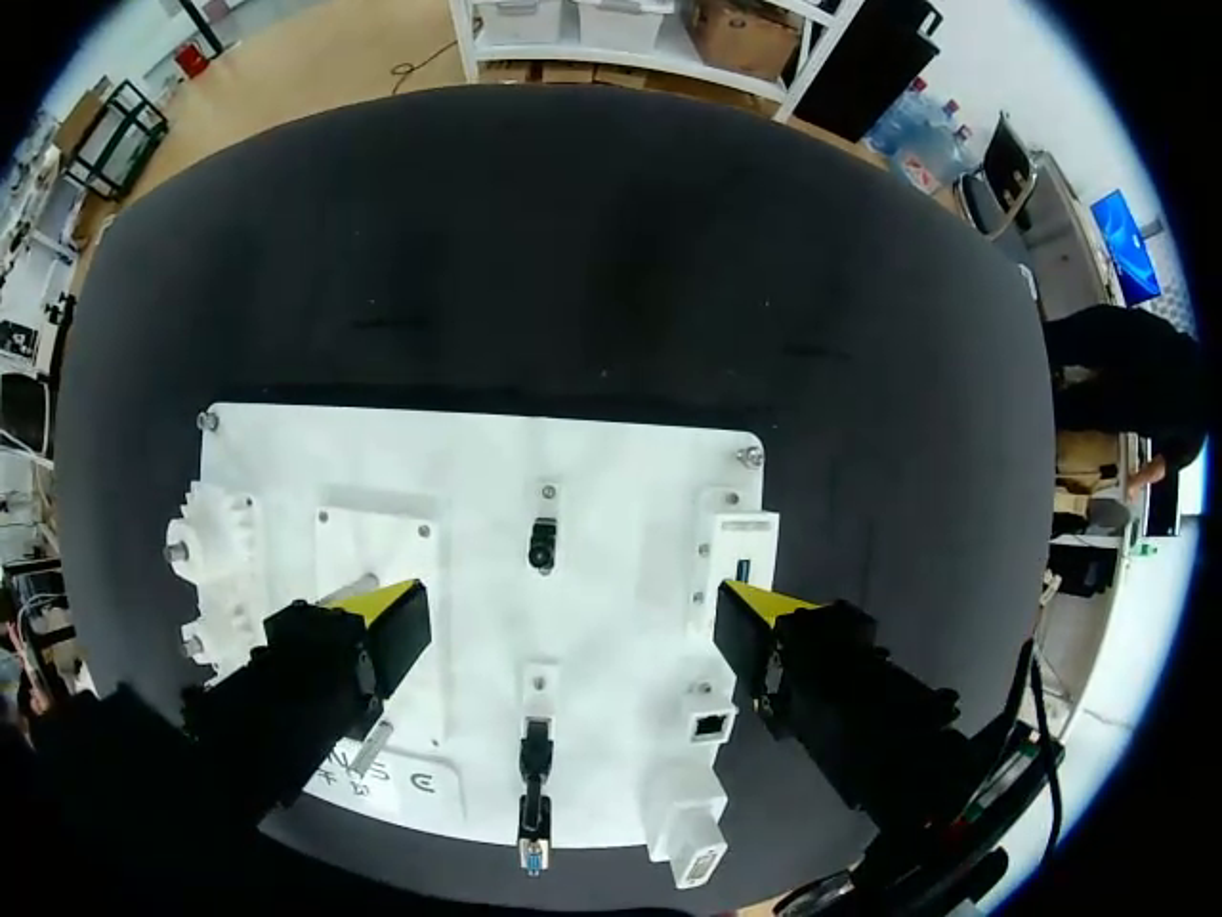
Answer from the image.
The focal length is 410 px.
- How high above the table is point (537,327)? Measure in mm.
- It's 0 millimetres up.
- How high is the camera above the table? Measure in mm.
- The camera is at 170 millimetres.
